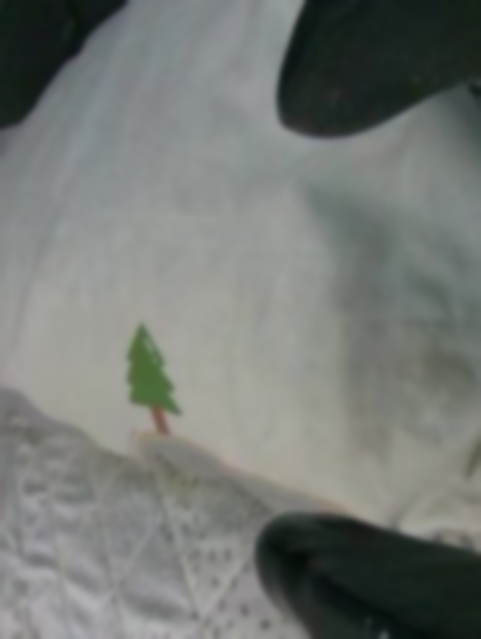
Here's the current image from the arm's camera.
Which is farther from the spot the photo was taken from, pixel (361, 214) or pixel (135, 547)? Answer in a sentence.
The more distant is pixel (135, 547).
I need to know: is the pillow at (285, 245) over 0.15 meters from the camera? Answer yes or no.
Yes.
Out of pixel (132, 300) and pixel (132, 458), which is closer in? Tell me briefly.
Pixel (132, 300), by the look of it.
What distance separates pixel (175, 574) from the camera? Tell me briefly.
Approximately 0.460 meters.
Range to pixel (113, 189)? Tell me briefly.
Roughly 0.307 meters.
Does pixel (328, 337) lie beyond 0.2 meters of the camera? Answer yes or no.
Yes.
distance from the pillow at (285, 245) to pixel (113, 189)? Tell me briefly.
Approximately 0.111 meters.
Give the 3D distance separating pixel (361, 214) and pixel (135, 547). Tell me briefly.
Close to 0.398 meters.
